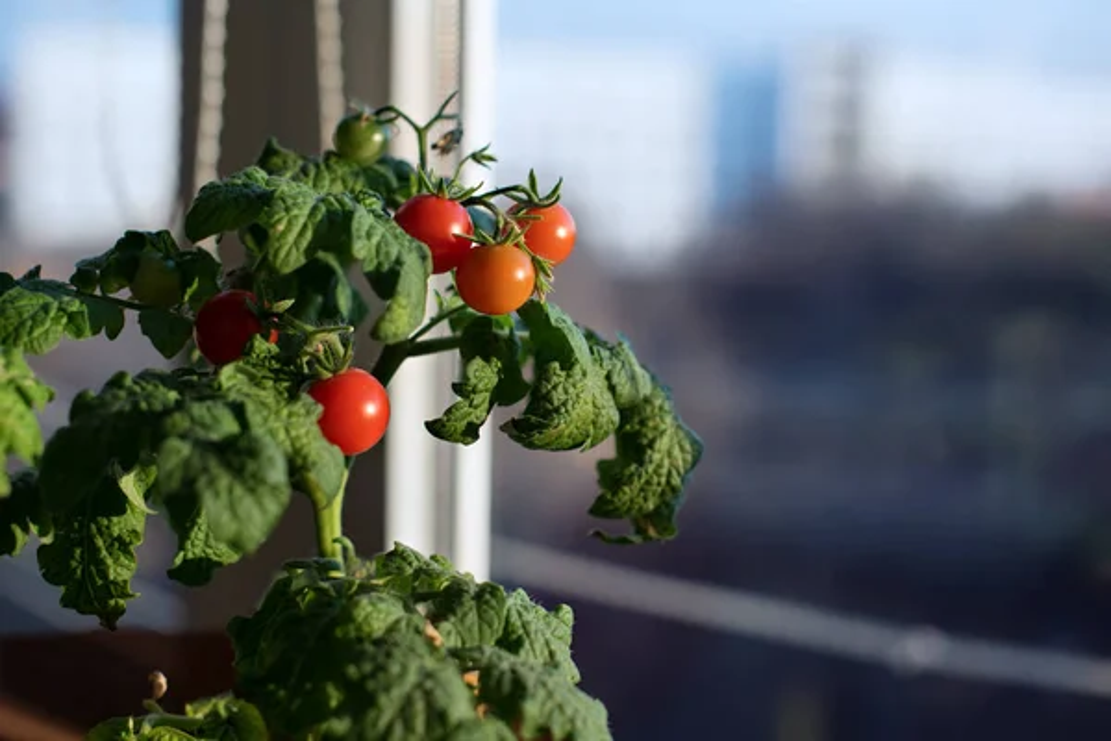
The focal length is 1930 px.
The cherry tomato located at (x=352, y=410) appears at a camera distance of 24.1 inches.
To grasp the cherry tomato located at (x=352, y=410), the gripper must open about 1.0 inches.
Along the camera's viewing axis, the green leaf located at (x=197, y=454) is 21.3 inches out.
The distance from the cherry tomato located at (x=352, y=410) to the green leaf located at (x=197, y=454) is 3.2 inches.
